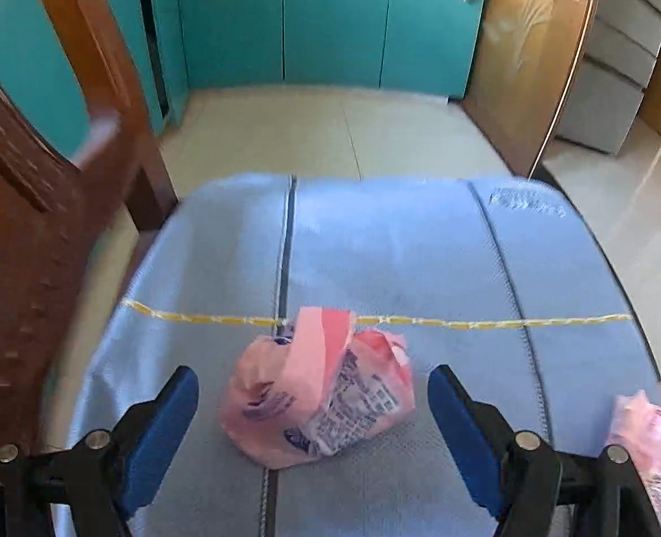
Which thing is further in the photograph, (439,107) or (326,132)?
(439,107)

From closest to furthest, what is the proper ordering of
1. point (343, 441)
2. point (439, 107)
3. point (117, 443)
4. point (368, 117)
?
1. point (117, 443)
2. point (343, 441)
3. point (368, 117)
4. point (439, 107)

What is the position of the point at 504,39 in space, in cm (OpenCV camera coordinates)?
(69.7, -90.3, 102.4)

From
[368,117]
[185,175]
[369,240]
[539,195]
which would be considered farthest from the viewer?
[368,117]

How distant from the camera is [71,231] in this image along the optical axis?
0.444 ft

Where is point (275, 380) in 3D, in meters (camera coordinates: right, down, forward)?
(-0.022, 0.045, 0.135)

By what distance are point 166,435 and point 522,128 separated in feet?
4.382

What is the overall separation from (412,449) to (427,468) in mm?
14

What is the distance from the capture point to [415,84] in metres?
1.382

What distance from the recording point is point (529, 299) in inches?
8.80

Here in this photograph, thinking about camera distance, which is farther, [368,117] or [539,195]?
[368,117]

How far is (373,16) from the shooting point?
112.8cm

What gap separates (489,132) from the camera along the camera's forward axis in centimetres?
128.0

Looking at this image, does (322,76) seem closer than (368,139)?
No

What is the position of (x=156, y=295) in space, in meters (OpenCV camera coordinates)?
(-0.115, 0.017, 0.209)

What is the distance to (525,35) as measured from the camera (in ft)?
2.947

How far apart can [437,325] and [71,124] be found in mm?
766

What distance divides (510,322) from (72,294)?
25.8 cm

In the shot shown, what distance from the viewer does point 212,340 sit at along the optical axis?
195 mm

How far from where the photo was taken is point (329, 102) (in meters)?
1.335

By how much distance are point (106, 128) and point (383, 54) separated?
55.69 inches

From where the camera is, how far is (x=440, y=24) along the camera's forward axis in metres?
1.145

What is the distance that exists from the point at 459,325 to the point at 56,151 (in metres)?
0.249
